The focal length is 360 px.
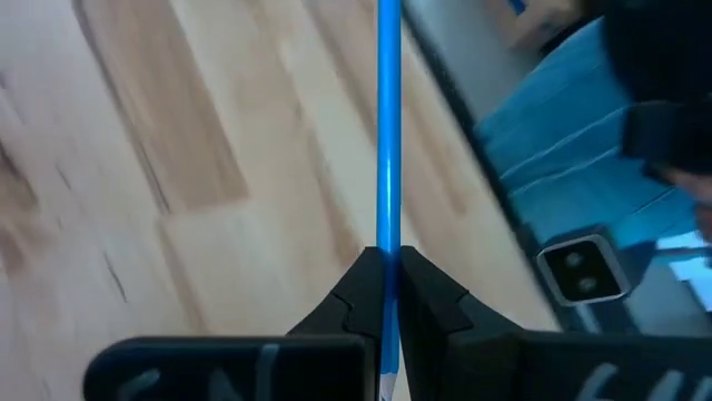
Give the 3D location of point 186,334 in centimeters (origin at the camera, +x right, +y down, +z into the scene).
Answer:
(-6.5, 5.0, 13.6)

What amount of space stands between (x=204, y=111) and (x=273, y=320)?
0.10 m

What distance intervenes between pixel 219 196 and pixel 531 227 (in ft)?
0.78

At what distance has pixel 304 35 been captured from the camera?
0.758ft

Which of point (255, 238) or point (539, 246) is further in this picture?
point (539, 246)

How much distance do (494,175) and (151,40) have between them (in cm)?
24.5

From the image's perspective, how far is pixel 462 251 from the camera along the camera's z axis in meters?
0.23

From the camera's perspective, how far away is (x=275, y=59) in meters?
0.21

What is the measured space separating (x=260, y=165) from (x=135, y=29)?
87 millimetres

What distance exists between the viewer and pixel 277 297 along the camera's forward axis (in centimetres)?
16.0

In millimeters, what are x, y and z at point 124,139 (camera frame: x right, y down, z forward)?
(-98, -27, 150)

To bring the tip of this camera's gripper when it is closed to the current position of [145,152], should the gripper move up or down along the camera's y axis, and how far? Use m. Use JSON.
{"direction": "up", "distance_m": 0.041}

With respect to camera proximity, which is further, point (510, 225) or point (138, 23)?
point (510, 225)

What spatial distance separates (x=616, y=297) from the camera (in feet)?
0.77

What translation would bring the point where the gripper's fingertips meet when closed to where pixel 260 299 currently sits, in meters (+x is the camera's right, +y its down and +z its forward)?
(-0.052, 0.022, 0.046)

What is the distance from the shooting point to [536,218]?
0.30 meters

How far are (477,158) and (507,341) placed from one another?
26.0cm

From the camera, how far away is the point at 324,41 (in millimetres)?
239

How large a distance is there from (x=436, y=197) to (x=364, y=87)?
0.09 meters

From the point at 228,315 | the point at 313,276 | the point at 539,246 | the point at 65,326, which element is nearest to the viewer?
the point at 65,326

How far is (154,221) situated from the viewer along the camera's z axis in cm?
14.4

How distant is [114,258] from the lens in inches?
5.22

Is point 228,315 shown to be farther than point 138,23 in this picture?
No

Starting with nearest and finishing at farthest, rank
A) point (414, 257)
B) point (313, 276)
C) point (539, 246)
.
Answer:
point (414, 257), point (313, 276), point (539, 246)

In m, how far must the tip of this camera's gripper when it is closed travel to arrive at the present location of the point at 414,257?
0.01

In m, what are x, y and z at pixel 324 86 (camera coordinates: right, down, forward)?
(-0.021, -0.073, 0.224)

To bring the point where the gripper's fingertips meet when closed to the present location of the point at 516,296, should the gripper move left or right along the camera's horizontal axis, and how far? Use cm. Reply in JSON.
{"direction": "right", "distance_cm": 9.9}
